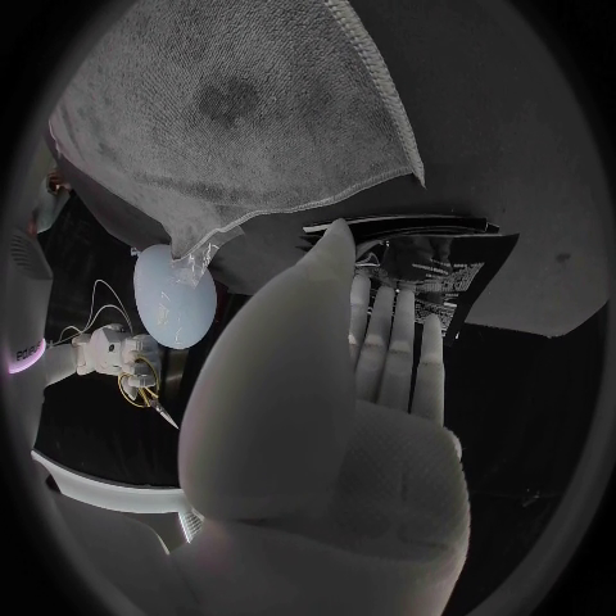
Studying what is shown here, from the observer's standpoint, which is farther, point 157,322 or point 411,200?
point 157,322

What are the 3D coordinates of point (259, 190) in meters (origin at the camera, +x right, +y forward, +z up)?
(-0.039, 0.121, 0.074)

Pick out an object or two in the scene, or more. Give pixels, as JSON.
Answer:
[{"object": "packet", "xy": [443, 263]}]

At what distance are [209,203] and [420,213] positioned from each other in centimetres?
18.6

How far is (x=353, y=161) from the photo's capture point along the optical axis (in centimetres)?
8.0

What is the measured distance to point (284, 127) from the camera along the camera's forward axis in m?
0.074

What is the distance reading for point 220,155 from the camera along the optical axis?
9.8 cm

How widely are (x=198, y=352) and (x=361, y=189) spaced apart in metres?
1.568

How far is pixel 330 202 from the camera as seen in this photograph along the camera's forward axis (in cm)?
11.1

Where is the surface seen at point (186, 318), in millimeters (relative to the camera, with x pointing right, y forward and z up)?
(-247, 296, -16)

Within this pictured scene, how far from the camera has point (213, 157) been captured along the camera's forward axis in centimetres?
9.9

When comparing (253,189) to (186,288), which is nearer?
(253,189)

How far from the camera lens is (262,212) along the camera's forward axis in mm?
143

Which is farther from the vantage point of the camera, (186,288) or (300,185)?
(186,288)

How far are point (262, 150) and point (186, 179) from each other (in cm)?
9.4

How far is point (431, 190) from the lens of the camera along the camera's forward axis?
7.4cm

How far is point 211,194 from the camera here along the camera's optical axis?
13.5cm

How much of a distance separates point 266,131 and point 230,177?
54mm
